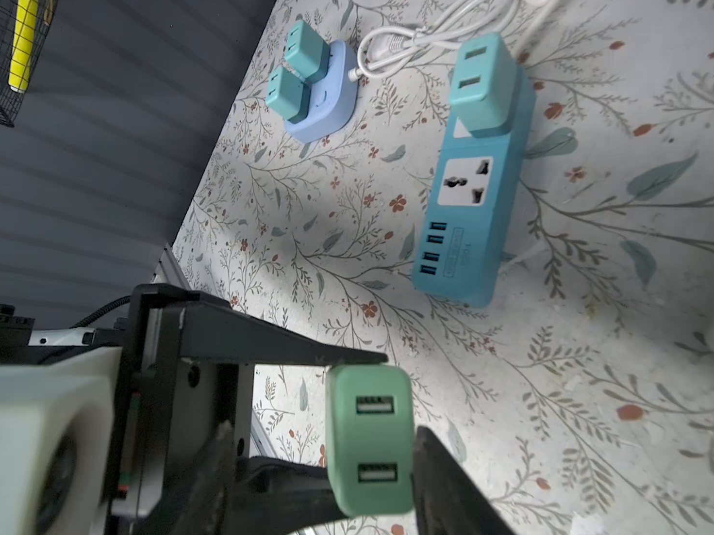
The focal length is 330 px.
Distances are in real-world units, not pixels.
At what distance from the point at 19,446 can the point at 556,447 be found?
0.24 meters

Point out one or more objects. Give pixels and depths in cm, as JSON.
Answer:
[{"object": "blue socket block", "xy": [474, 201], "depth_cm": 23.4}, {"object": "green plug", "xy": [368, 440], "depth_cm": 10.4}]

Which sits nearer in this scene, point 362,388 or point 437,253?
point 362,388

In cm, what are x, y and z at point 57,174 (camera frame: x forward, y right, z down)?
(49.3, -50.3, -14.6)

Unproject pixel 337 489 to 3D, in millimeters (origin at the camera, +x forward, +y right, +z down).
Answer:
(103, -7, 64)

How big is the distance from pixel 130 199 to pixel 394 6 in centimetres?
54.2

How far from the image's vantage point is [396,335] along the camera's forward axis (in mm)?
284

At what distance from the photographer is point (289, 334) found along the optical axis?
12.7 centimetres

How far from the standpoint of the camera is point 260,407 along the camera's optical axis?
37.1cm

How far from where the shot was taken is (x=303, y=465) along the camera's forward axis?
12.9 cm

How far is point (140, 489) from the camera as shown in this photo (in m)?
0.11

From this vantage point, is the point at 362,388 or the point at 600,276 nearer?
the point at 362,388

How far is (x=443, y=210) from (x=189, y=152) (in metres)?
0.57

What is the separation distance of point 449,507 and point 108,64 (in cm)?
68.3

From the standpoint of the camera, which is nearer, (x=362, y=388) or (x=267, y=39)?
(x=362, y=388)

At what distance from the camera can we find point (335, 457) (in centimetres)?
10.3

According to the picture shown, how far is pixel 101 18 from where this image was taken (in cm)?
45.1

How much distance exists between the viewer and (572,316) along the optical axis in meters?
0.21
